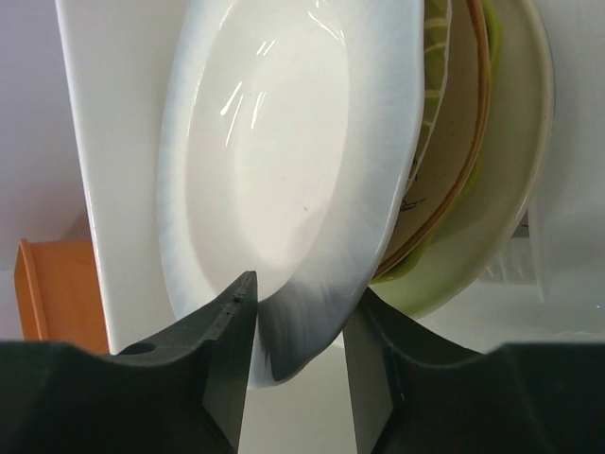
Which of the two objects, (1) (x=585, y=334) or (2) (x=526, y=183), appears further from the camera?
(1) (x=585, y=334)

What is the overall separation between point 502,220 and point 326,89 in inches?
3.65

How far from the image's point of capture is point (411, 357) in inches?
2.55

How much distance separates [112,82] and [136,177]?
0.203 feet

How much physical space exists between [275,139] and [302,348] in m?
0.115

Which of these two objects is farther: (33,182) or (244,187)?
(33,182)

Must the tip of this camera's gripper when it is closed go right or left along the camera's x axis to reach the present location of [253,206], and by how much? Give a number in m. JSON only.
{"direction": "left", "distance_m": 0.025}

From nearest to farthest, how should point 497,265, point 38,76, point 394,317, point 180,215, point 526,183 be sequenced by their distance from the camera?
point 394,317
point 526,183
point 497,265
point 180,215
point 38,76

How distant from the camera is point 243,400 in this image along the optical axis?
112 mm

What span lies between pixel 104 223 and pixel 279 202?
0.406ft

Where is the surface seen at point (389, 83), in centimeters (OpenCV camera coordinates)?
(2.3, -4.0, 9.9)

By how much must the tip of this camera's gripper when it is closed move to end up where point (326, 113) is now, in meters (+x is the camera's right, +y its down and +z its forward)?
(0.012, -0.071, 0.015)

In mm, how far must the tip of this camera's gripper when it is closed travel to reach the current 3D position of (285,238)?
37

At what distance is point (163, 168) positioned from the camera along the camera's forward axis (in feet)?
0.821

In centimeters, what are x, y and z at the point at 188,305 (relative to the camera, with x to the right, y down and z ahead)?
(-6.5, 4.2, 21.0)

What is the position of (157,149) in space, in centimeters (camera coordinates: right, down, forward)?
(-10.0, -5.6, 25.5)

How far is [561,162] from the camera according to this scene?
170 mm

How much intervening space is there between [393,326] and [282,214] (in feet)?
0.348

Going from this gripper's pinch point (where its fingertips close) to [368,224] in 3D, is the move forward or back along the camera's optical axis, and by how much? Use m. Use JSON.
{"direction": "back", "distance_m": 0.047}

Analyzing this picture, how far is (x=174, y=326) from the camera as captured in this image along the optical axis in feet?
0.295

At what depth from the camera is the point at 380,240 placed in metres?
0.099

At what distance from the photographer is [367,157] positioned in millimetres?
104

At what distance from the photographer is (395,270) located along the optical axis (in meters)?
0.161

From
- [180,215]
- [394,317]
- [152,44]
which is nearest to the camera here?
[394,317]

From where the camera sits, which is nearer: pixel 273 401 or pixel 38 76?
pixel 273 401

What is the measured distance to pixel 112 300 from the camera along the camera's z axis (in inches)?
9.28

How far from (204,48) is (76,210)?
2.054 ft
